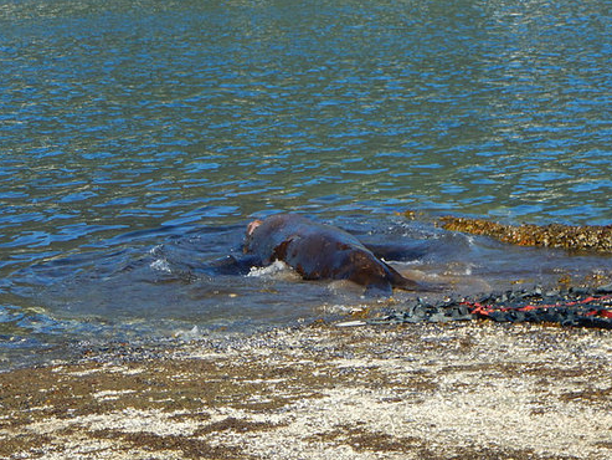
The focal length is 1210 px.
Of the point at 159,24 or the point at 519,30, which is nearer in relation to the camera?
the point at 519,30

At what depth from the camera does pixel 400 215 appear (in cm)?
1505

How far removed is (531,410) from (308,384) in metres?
1.66

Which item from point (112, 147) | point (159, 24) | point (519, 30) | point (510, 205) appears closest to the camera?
point (510, 205)

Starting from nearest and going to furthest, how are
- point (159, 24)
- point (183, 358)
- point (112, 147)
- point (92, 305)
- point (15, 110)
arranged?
point (183, 358), point (92, 305), point (112, 147), point (15, 110), point (159, 24)

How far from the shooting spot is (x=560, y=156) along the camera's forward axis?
741 inches

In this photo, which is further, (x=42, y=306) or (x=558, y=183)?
(x=558, y=183)

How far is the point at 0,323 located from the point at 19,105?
16.6 m

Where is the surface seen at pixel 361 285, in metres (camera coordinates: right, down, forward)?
(0.54, 0.53, 11.71)

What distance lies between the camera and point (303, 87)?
28.5 metres

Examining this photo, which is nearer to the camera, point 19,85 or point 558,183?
point 558,183

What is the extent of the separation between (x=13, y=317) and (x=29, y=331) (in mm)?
533

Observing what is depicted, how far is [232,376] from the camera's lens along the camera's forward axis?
8.77 m

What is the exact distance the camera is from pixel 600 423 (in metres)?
7.12

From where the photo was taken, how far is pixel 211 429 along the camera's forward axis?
24.3 ft

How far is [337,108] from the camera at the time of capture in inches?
980

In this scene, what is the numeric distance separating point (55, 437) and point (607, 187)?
10.8 m

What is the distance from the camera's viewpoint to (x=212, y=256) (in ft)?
44.6

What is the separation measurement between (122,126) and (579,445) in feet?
59.4

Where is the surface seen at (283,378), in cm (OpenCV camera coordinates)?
(-16, 105, 858)

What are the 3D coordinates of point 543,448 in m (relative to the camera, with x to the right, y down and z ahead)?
(1.32, 1.21, 6.74)

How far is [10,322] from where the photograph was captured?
37.5 ft

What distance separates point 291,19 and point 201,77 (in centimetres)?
1645
